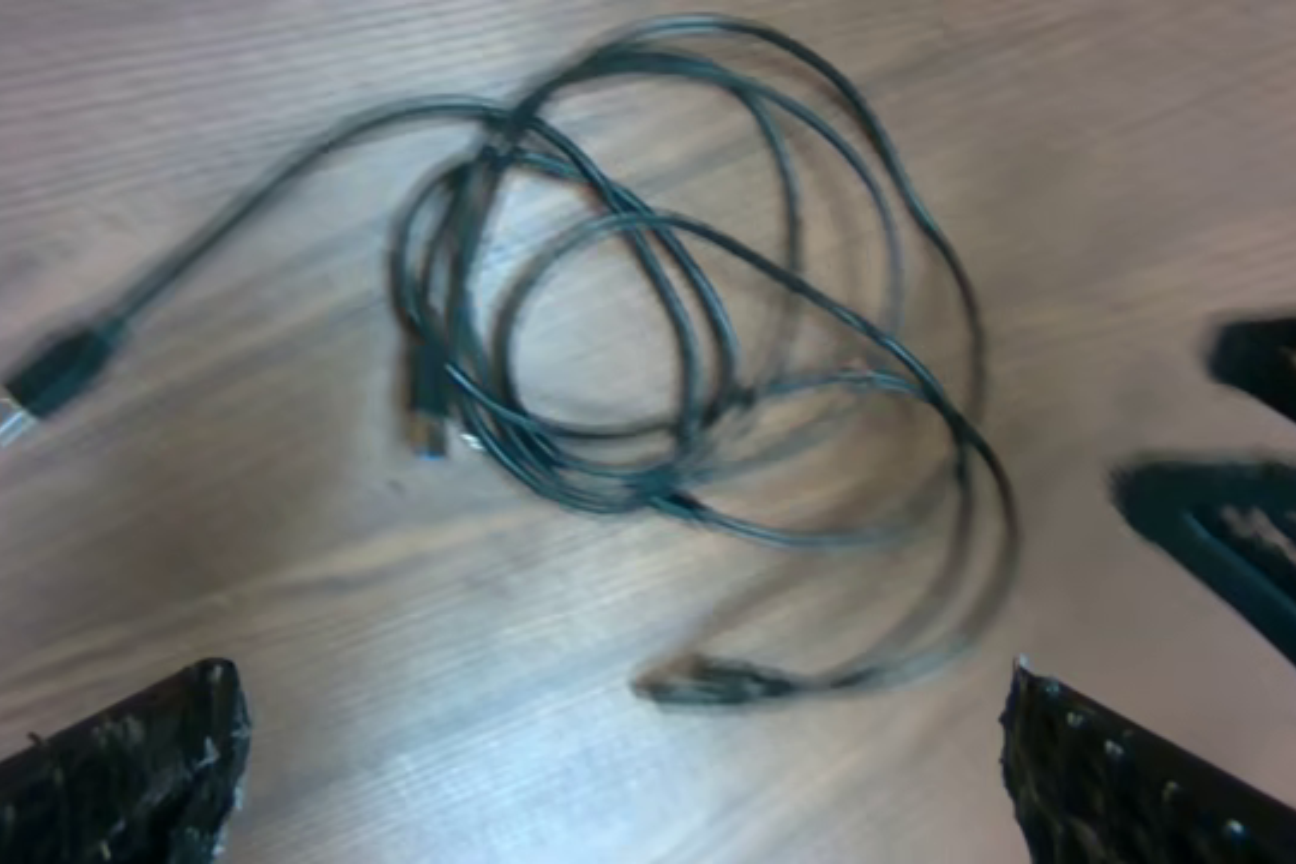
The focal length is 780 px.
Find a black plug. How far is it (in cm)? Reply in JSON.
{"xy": [63, 368], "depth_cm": 24.0}
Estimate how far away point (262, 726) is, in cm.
27.0
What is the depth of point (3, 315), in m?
0.23
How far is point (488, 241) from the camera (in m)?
0.28
